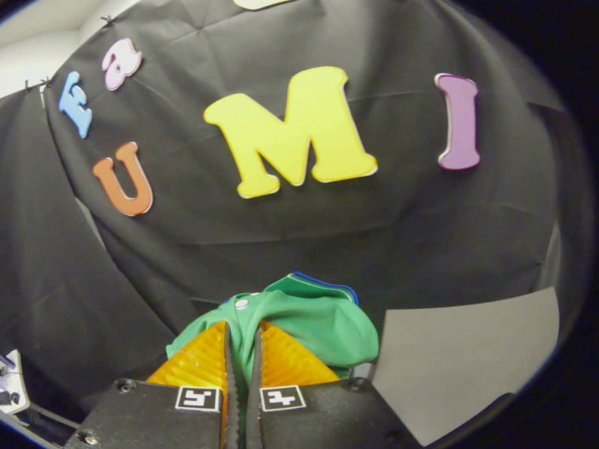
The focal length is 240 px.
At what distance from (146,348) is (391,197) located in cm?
141.7

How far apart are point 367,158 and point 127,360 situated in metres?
1.543

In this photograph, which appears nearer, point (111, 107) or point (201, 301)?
point (111, 107)

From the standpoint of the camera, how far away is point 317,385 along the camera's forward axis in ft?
0.220

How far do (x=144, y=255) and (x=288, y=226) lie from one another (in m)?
0.676

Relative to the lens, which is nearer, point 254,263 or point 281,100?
point 281,100

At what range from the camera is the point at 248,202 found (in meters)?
0.653

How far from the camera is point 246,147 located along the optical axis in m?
0.557

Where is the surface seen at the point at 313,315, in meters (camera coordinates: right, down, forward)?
(0.012, 0.068, 0.147)

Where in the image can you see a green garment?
(321, 317)

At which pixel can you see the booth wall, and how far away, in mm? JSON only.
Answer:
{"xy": [284, 239], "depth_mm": 707}

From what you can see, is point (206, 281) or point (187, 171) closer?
point (187, 171)

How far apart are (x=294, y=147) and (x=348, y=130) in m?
0.139

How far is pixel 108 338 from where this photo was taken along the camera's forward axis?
0.785 meters

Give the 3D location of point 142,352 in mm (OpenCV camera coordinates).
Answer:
(-823, 840, 913)

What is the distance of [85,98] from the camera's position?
502 mm

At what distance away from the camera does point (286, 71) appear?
0.436 m

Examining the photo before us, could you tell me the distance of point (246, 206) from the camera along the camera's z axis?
2.171ft

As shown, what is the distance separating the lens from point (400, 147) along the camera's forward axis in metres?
0.511
